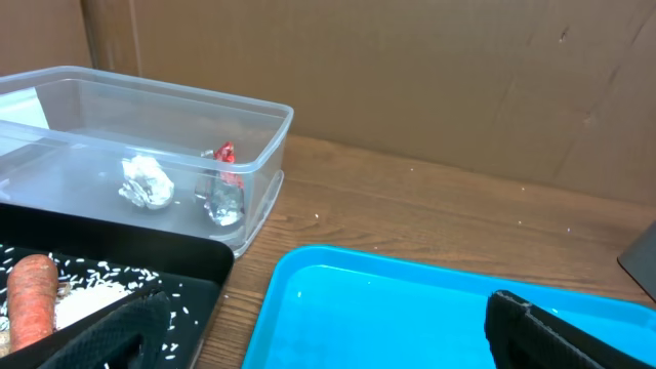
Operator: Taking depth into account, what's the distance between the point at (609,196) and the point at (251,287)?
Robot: roughly 65.9 centimetres
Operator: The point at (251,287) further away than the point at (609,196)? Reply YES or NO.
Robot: NO
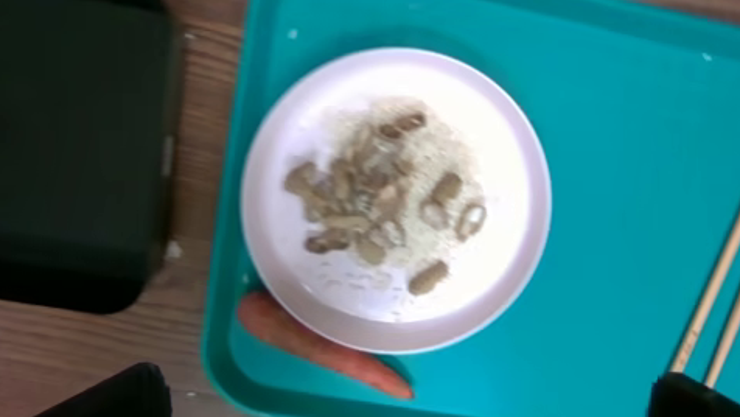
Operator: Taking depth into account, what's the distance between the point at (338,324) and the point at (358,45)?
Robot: roughly 17.3 centimetres
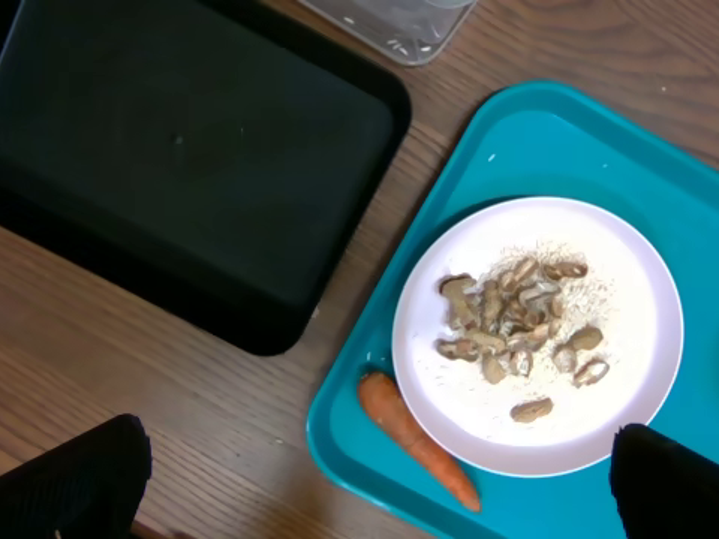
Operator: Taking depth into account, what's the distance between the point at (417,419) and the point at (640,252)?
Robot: roughly 17.8 centimetres
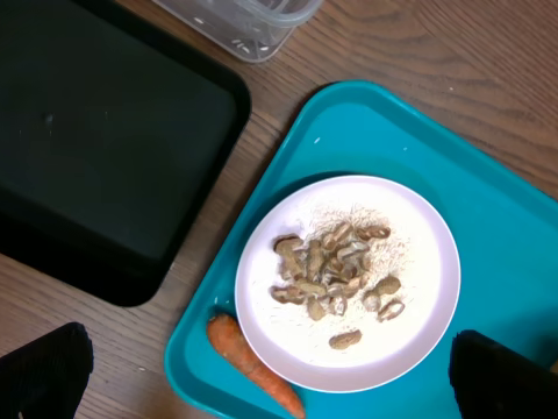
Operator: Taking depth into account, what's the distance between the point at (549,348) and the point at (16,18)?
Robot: roughly 52.8 centimetres
